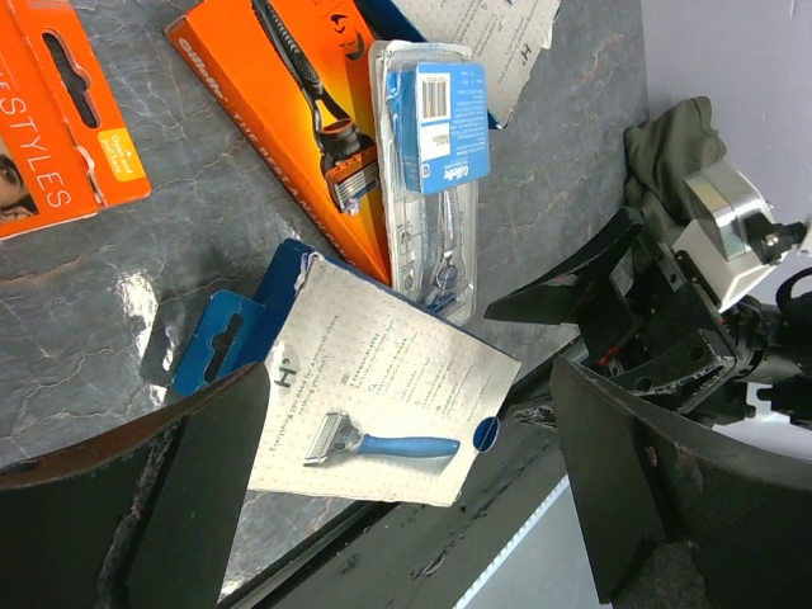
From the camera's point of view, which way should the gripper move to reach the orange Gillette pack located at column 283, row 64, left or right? left
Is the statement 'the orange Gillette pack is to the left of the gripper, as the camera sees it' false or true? true
